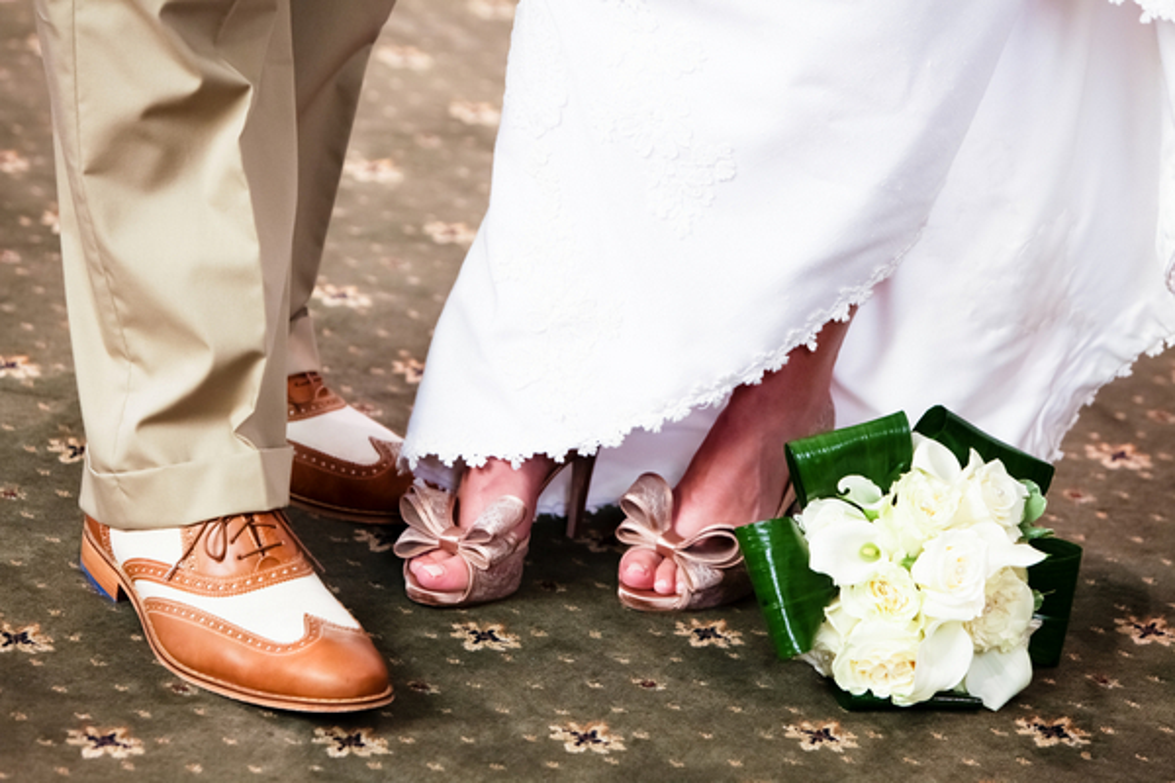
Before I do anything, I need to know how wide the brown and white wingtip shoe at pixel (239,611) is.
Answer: 0.13 m
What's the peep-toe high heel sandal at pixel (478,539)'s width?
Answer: 0.09 m
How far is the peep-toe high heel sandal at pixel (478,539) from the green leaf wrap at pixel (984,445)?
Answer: 0.39 m
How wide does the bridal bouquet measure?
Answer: 0.24 m
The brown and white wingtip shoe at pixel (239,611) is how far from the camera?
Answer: 1.33 m
